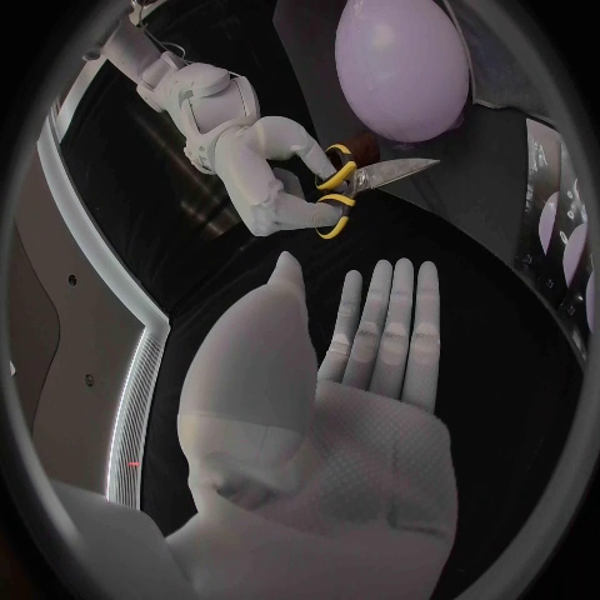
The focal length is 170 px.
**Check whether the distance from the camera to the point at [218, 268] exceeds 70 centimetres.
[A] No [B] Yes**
[B]

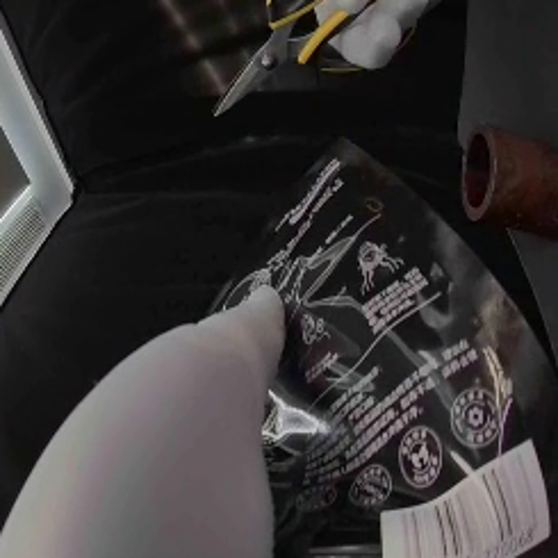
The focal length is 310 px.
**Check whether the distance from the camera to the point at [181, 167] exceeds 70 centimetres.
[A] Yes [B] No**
[A]

